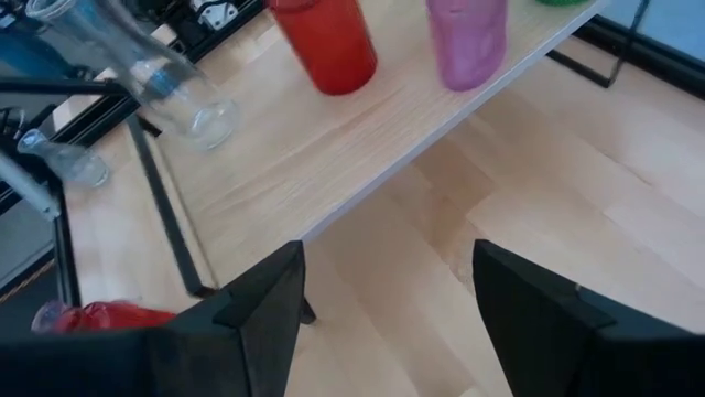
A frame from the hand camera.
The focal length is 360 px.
**Question:** How far away along the pointing direction is the pink vase from the gripper fingertips?
**Answer:** The pink vase: 0.136 m.

**Question:** What's the horizontal offset of the pink vase from the tool tip in this view?
**Answer:** It's 0.059 m to the right.

